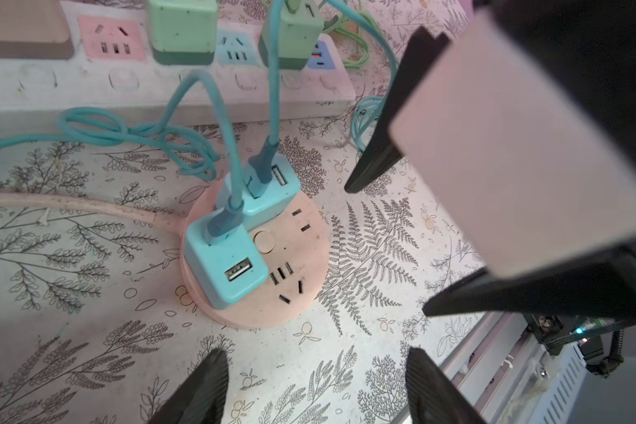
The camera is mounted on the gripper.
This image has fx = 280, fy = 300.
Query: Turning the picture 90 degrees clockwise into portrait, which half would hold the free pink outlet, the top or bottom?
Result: top
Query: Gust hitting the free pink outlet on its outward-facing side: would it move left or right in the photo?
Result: right
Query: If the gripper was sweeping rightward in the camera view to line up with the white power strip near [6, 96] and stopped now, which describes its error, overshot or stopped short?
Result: overshot
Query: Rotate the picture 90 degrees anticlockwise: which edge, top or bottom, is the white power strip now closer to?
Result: bottom
